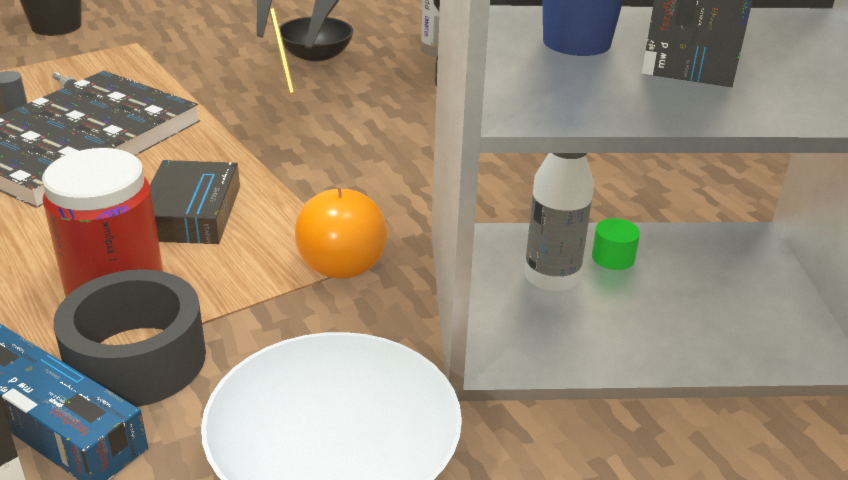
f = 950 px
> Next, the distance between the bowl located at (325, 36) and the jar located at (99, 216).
About 589 millimeters.
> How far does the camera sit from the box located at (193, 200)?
About 862 millimeters.
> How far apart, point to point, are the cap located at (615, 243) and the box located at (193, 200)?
About 380 millimeters.
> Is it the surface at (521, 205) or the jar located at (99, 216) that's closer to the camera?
The jar located at (99, 216).
